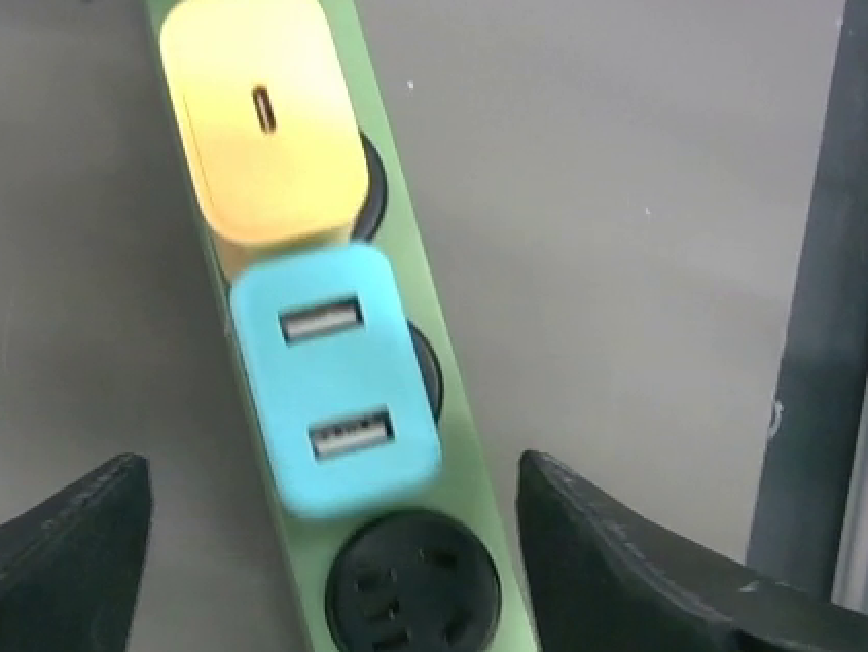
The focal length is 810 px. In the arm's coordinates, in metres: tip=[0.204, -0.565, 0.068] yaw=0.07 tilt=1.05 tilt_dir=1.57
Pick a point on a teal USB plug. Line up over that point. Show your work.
Teal USB plug: pixel (340, 400)
Where the gripper would land: (330, 474)
Gap right in the image ~ -0.001 m
Gap up in the image ~ 0.009 m
Image right, in the arm's axes = (cos(yaw), sin(yaw)) = (cos(0.07), sin(0.07)) = (0.998, 0.070)
Image up, in the arm's axes = (-sin(yaw), cos(yaw)) = (-0.070, 0.998)
Move = gap right * image right + gap up * image up = -0.001 * (0.998, 0.070) + 0.009 * (-0.070, 0.998) = (-0.002, 0.009) m
Goal = tip + move = (0.204, -0.565) + (-0.002, 0.009) = (0.202, -0.556) m
Length of the move = sqrt((-0.002)**2 + 0.009**2) = 0.009 m
Lined up before the move (within 0.02 m)? 0.009 < 0.02, so yes
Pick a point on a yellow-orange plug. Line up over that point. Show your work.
Yellow-orange plug: pixel (254, 70)
Where the gripper would land: (330, 474)
Gap right in the image ~ -0.015 m
Gap up in the image ~ 0.061 m
Image right, in the arm's axes = (cos(yaw), sin(yaw)) = (cos(0.07), sin(0.07)) = (0.998, 0.070)
Image up, in the arm's axes = (-sin(yaw), cos(yaw)) = (-0.070, 0.998)
Move = gap right * image right + gap up * image up = -0.015 * (0.998, 0.070) + 0.061 * (-0.070, 0.998) = (-0.019, 0.060) m
Goal = tip + move = (0.204, -0.565) + (-0.019, 0.060) = (0.185, -0.505) m
Length of the move = sqrt((-0.019)**2 + 0.060**2) = 0.063 m
Lined up before the move (within 0.02 m)? 0.063 >= 0.02, so no
